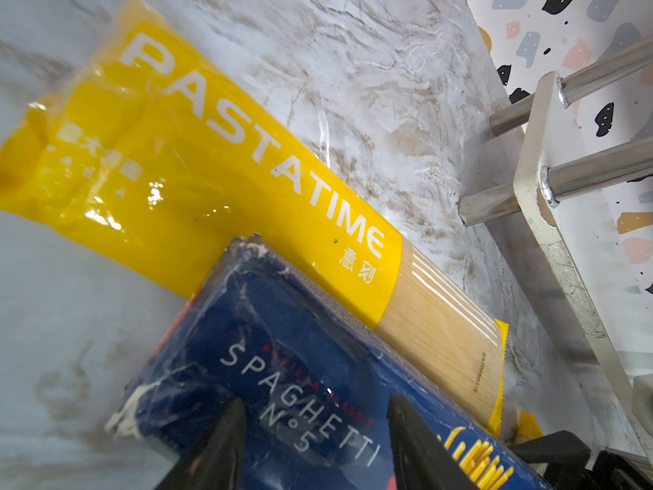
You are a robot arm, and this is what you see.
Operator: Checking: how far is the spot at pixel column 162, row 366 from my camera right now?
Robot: 7.6 cm
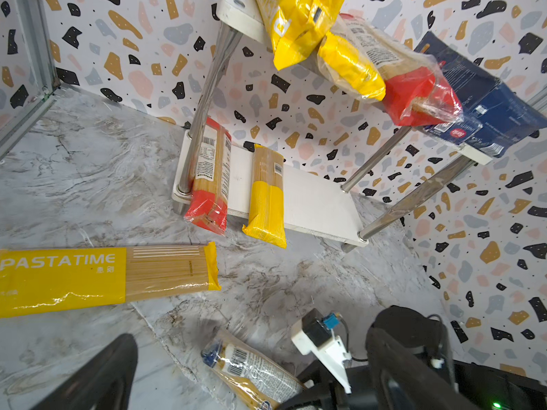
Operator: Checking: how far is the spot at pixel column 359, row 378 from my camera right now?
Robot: 29.6 cm
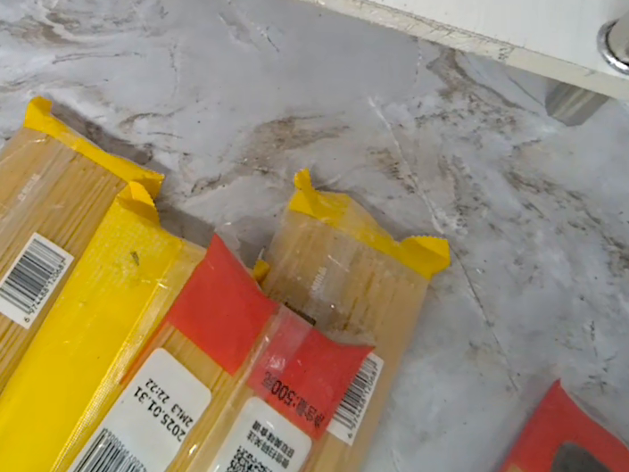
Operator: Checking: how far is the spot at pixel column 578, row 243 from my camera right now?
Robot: 35.4 cm
